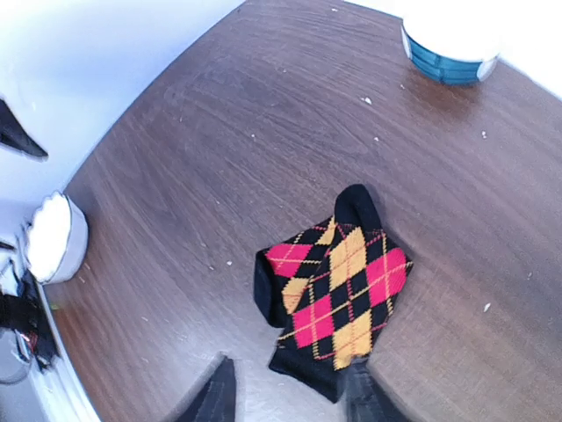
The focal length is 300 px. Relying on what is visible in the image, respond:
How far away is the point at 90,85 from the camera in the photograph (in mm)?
418

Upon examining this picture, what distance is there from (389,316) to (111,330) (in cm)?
32.4

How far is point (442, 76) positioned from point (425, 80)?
43 millimetres

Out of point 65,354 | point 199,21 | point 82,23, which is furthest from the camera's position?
point 199,21

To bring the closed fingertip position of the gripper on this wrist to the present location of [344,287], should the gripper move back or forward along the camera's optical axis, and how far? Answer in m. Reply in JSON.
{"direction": "forward", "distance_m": 0.153}

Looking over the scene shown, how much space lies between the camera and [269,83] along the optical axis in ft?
1.233

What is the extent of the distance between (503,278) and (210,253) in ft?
0.960

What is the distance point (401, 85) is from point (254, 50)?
0.763ft

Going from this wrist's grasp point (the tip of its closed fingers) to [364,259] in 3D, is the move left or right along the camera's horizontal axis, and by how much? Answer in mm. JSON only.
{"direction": "right", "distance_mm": 66}

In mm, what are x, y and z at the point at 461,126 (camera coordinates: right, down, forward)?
(192, -90, 277)

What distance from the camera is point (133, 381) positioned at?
27.8cm

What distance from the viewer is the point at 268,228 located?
0.299 meters

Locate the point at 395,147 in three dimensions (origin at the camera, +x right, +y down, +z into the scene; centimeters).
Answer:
(11.4, -6.4, 29.1)

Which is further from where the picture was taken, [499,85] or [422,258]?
[499,85]

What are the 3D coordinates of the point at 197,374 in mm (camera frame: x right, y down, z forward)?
(-90, 168, 263)

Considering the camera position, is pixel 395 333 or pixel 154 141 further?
pixel 154 141

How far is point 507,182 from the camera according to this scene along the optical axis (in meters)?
0.242

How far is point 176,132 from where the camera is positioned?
0.394 metres

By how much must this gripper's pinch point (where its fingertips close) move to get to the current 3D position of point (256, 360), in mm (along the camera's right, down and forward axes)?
(-28, 87, 161)

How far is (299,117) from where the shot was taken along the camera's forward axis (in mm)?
339

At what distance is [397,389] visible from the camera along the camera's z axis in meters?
0.210

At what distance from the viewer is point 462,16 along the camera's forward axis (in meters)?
0.259

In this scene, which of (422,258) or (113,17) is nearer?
(422,258)

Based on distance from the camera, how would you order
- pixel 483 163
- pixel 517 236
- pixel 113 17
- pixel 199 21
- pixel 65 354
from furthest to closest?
pixel 199 21, pixel 113 17, pixel 65 354, pixel 483 163, pixel 517 236

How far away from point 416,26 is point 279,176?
235 mm

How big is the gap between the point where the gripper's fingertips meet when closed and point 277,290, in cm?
17.5

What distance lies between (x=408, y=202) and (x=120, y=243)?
0.351 meters
